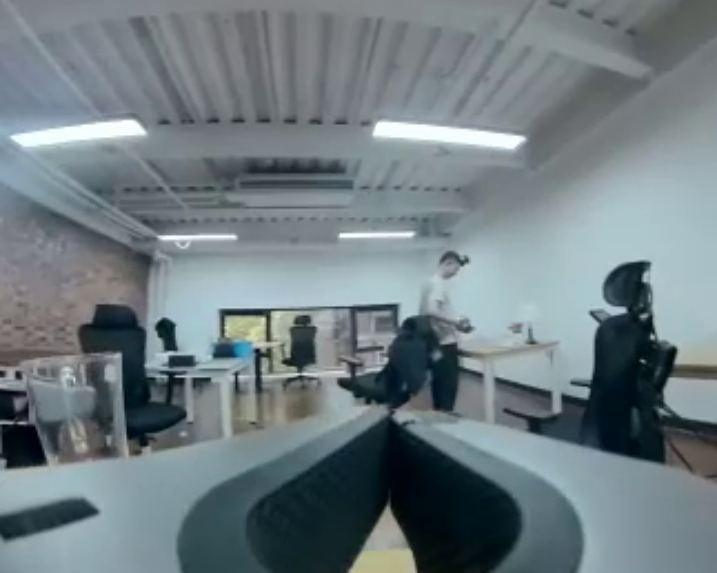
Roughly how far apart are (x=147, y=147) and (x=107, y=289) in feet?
9.429

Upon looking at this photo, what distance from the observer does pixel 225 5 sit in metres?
1.315

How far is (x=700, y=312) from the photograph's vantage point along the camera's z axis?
1.656m

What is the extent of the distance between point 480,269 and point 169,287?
16.253ft

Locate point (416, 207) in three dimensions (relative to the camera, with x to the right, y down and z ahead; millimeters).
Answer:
(861, -1178, 4860)

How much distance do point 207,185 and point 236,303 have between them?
6.450 ft

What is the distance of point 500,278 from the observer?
420.8cm

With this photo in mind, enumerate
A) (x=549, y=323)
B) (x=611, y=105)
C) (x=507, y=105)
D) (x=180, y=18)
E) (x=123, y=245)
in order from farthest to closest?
(x=123, y=245) > (x=549, y=323) > (x=507, y=105) > (x=611, y=105) > (x=180, y=18)

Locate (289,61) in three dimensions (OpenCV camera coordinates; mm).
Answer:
(-545, -1654, 2147)

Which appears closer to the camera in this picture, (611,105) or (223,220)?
(611,105)

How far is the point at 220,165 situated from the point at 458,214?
12.062 ft

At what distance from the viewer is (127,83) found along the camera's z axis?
215.5 centimetres

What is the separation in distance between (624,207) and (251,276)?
5.052 meters

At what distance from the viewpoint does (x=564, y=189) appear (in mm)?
2884

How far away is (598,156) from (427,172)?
7.274ft

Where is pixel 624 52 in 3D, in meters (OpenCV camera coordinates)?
(1.845, -1.593, 1.562)

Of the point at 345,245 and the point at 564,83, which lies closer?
the point at 564,83

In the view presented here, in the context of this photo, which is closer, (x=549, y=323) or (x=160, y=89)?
(x=160, y=89)

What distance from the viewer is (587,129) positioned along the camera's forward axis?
236.9 centimetres

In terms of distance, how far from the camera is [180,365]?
8.214 ft

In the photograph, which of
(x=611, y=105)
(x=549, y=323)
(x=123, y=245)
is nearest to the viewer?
(x=611, y=105)

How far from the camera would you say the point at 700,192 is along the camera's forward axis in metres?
1.539

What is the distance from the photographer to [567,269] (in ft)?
9.793
